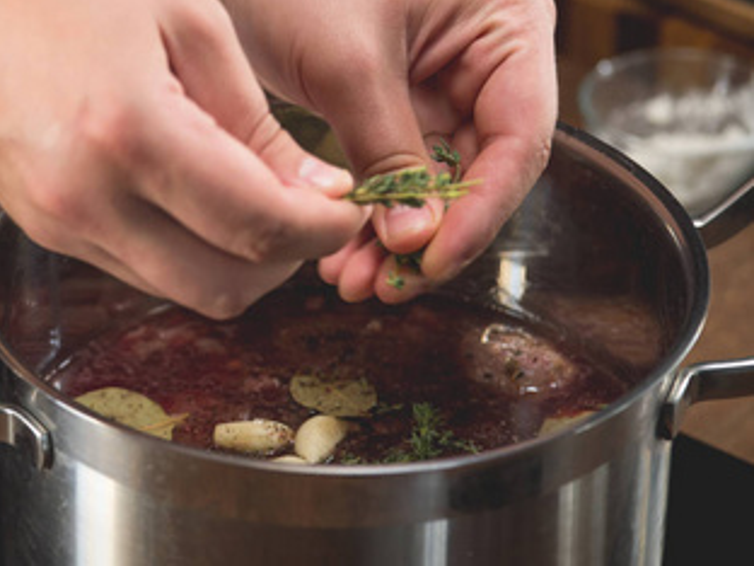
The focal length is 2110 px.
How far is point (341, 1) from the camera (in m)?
0.72
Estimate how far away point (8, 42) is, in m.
0.58
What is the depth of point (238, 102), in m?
0.60
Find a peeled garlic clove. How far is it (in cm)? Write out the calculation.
Position in the image: (252, 436)
Endpoints: (213, 436), (291, 436)
Span in the image = 291 - 213 = 78 px
Real span ≈ 2.6 cm
Depth = focal length * real span / span in the image = 2110 * 2.6 / 78 = 70.3 cm
